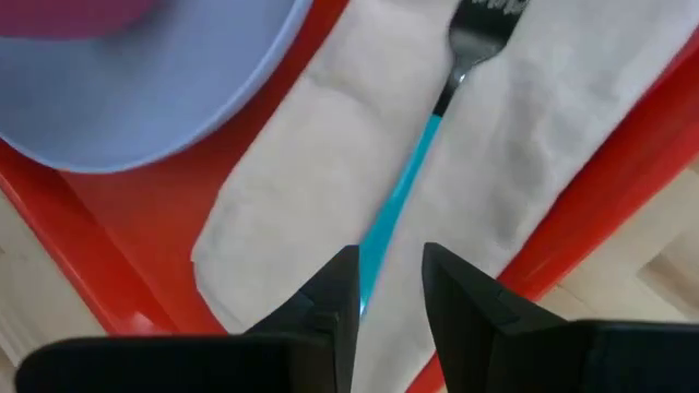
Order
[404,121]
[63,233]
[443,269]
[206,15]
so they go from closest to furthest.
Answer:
[443,269] < [404,121] < [206,15] < [63,233]

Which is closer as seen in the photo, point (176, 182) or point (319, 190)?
point (319, 190)

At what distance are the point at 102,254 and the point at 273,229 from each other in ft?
0.390

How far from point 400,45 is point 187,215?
14.6 cm

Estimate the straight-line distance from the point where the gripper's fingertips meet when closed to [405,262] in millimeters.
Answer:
52

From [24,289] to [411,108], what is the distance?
0.286 meters

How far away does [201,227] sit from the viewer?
0.197m

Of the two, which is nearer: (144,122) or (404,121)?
(404,121)

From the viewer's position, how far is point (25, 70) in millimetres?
202

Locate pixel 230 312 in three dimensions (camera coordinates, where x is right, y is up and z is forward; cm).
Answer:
(-6.3, -5.8, 17.6)

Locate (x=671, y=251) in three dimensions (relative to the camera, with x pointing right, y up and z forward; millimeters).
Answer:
(125, -22, 140)

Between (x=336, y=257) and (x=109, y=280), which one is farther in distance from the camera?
(x=109, y=280)

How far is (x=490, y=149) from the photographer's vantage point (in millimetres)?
149

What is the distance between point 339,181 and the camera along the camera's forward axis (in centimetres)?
16.7

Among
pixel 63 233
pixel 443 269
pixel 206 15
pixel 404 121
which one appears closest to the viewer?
pixel 443 269

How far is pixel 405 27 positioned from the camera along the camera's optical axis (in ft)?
0.518

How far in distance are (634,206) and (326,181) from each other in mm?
123

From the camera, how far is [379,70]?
16.1cm

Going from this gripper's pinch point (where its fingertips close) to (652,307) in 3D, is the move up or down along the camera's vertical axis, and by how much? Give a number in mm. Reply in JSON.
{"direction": "down", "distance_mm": 26}

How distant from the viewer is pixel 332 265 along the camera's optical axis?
88mm

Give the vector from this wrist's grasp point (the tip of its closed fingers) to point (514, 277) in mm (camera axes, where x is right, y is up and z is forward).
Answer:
(52, -14, 31)

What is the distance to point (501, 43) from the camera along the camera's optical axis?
14.8cm

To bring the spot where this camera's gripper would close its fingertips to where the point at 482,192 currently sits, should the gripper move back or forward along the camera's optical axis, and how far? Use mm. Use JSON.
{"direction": "forward", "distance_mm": 40}

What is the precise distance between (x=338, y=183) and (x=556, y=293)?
0.351ft

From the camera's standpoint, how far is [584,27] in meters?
0.138

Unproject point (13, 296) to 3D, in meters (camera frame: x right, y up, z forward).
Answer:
(-0.240, -0.069, 0.246)

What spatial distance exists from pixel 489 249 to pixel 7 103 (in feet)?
0.875
